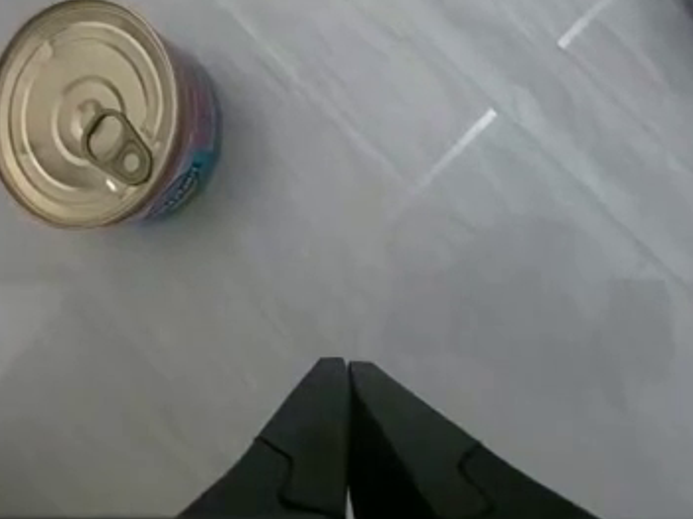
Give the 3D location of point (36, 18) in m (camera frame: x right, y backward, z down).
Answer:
(-0.118, -0.234, -0.092)

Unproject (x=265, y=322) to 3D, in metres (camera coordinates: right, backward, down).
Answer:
(-0.034, -0.261, 0.026)

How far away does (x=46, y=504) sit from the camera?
0.947 feet

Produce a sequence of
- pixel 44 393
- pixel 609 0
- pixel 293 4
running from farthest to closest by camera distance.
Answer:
pixel 44 393 → pixel 293 4 → pixel 609 0

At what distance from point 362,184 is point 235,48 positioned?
79mm

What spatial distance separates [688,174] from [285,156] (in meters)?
0.143

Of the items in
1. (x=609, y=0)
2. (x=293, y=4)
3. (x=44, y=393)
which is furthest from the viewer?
(x=44, y=393)

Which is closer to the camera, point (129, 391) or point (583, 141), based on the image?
point (583, 141)

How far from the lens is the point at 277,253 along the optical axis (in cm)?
25.9

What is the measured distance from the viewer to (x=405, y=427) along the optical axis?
0.079 metres

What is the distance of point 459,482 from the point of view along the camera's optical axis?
65 millimetres

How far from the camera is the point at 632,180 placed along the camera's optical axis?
0.747ft

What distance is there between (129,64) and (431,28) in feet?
0.368

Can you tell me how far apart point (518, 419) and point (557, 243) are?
6.5 centimetres

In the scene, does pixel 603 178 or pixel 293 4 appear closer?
pixel 603 178

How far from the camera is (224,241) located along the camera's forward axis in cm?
26.5

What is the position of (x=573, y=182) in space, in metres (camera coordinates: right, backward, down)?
(0.079, -0.232, -0.027)

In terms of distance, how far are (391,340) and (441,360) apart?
0.020m

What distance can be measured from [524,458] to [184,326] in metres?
0.145

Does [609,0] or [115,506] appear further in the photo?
[115,506]

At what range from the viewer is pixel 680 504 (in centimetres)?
22.5

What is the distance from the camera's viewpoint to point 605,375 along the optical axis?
23.0 cm

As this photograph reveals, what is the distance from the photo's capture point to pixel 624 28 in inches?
8.96
